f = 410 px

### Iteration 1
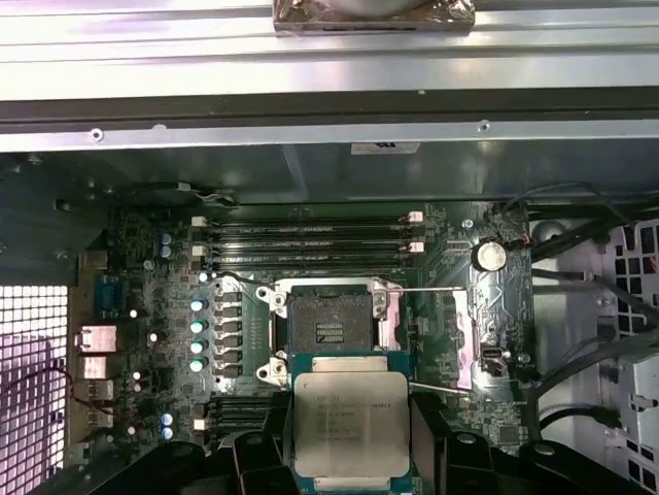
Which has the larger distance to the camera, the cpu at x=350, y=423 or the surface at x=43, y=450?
The more distant is the surface at x=43, y=450.

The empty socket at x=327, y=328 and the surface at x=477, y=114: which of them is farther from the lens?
Probably the empty socket at x=327, y=328.


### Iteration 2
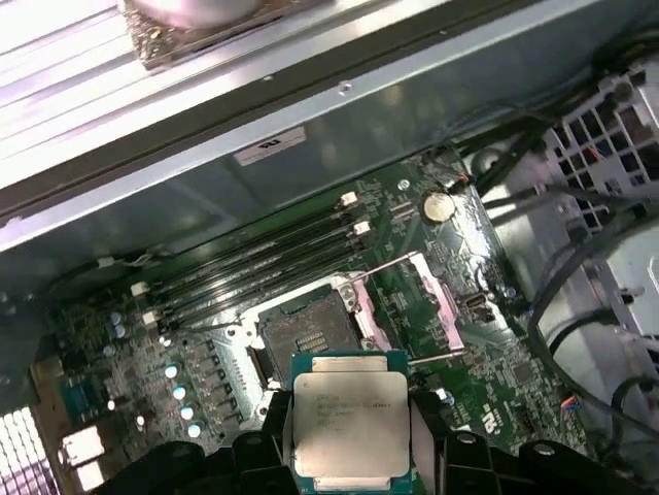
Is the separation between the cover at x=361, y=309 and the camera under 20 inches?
yes

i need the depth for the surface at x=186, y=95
Around 12.2 inches.

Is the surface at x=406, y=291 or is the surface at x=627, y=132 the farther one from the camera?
I'd go with the surface at x=406, y=291.


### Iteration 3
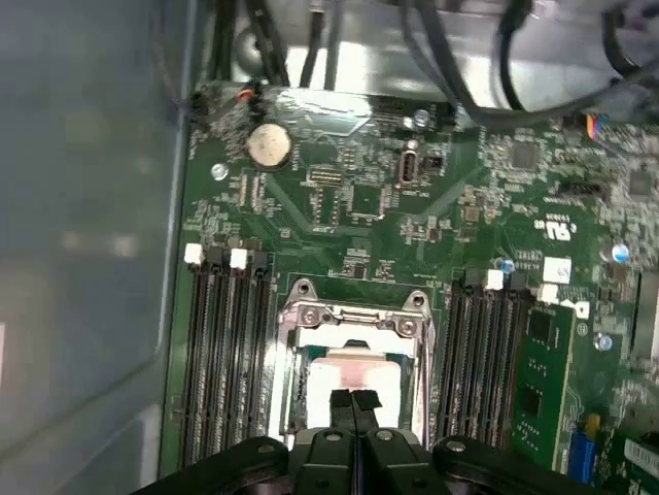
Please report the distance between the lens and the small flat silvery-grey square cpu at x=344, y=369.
The depth is 7.2 inches.

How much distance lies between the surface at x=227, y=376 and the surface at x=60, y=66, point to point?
About 5.7 inches.

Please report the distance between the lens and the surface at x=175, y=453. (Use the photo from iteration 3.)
7.9 inches, roughly.


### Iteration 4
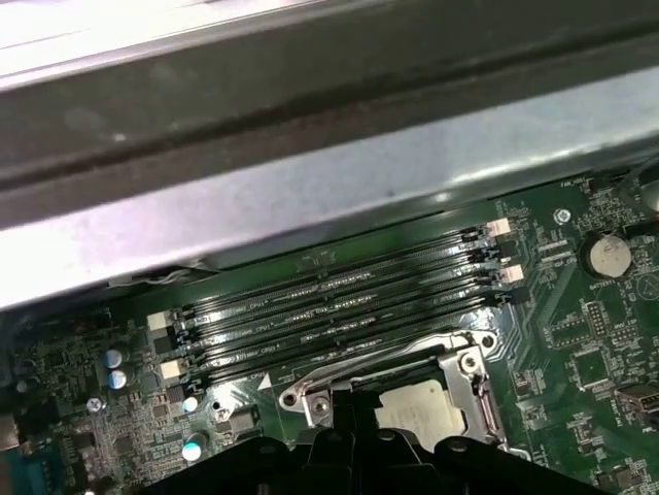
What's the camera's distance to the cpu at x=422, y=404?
7.0 inches.


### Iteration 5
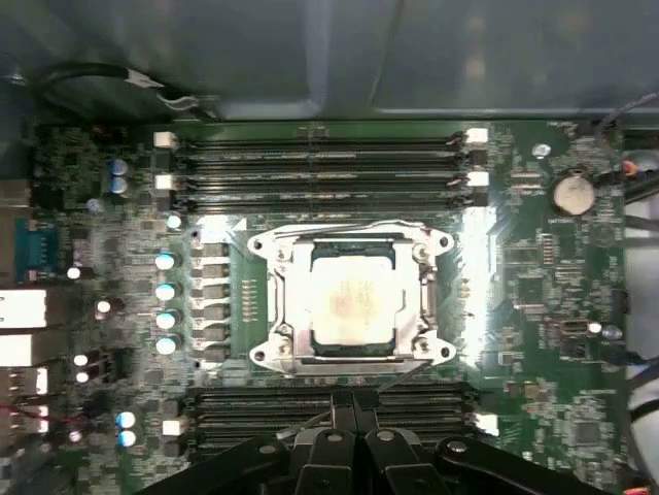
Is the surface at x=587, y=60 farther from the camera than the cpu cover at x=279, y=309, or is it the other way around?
The more distant is the cpu cover at x=279, y=309.

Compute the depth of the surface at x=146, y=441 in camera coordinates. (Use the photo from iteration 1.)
I'd say 11.1 inches.


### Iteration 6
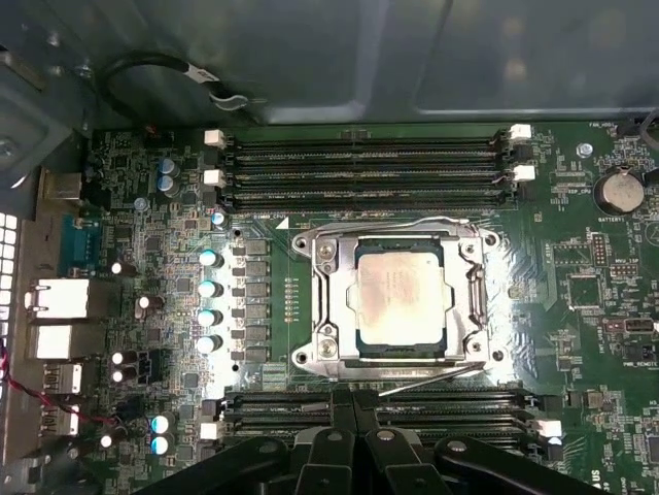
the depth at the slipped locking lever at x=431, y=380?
7.6 inches from the camera.

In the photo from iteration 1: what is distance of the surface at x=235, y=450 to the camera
The camera is 4.2 inches from the surface at x=235, y=450.

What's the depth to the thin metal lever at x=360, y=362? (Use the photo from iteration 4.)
It's roughly 7.2 inches from the lens.

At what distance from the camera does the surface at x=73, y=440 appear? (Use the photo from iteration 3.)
It's about 5.2 inches away.

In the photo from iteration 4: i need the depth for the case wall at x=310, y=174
1.5 inches, roughly.

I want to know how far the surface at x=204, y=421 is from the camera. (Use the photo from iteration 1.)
It's 10.5 inches away.

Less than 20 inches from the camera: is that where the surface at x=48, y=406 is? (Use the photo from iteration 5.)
yes

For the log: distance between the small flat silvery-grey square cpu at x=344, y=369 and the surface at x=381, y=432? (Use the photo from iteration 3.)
I get 2.7 inches.

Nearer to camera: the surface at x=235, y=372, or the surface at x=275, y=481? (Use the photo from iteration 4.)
The nearer one is the surface at x=275, y=481.

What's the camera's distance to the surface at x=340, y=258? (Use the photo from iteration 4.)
7.3 inches, roughly.

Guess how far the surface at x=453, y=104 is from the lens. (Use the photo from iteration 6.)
The depth is 7.8 inches.

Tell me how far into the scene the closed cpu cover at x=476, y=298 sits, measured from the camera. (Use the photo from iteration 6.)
Around 7.6 inches.

